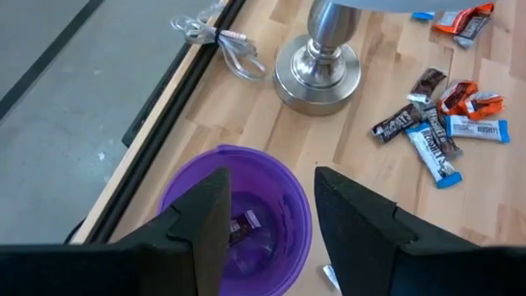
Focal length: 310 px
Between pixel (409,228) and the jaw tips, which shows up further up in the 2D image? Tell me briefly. The jaw tips are further up in the 2D image.
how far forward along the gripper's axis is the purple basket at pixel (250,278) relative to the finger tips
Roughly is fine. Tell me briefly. 18cm forward.
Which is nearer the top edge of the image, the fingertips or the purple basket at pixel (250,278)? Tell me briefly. The fingertips are closer to the top edge than the purple basket at pixel (250,278).
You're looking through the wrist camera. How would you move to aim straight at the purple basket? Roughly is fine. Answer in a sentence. Translate 1cm left and 23cm down.
